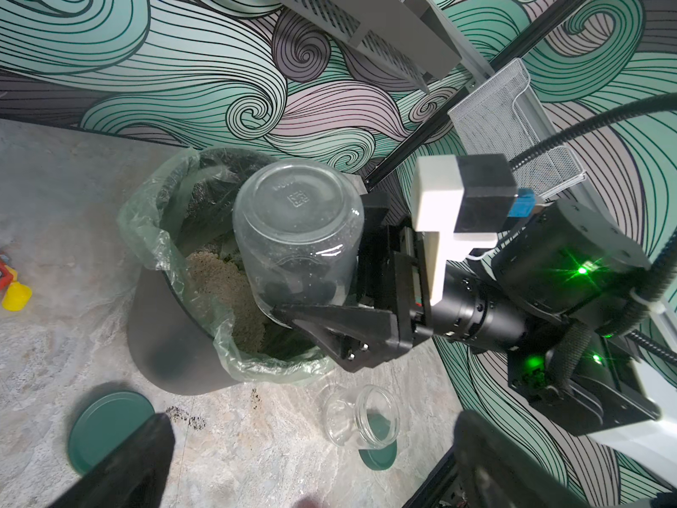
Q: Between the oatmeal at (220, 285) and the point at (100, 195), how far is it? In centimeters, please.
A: My estimate is 23 centimeters.
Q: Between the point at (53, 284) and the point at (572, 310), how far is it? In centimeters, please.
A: My estimate is 52 centimeters.
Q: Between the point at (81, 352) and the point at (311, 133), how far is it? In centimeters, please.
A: My estimate is 57 centimeters.
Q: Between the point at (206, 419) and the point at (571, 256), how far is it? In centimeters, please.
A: My estimate is 42 centimeters.
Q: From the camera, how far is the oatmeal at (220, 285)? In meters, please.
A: Maybe 0.38 meters.
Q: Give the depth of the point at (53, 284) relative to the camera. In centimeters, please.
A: The point at (53, 284) sits about 32 centimeters away.
